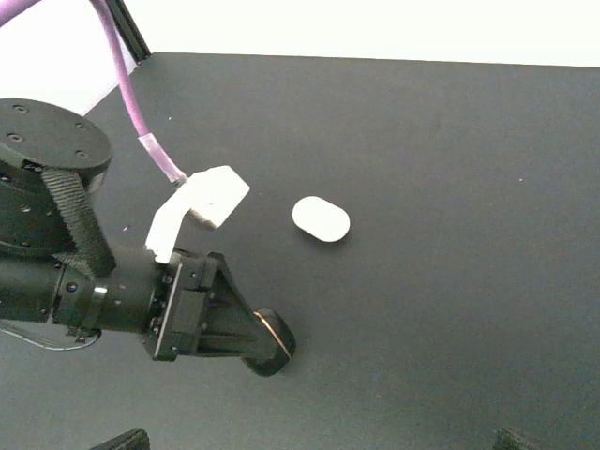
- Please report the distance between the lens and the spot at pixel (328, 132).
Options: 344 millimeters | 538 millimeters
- 538 millimeters
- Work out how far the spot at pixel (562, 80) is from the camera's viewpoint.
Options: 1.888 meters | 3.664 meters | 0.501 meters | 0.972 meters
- 0.501 meters
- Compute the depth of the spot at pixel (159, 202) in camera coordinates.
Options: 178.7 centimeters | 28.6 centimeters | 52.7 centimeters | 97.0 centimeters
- 52.7 centimeters
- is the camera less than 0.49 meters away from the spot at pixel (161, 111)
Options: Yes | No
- No
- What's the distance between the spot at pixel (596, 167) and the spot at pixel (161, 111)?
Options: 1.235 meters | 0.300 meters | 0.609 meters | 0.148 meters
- 0.609 meters
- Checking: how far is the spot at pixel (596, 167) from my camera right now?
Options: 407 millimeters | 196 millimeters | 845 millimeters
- 407 millimeters
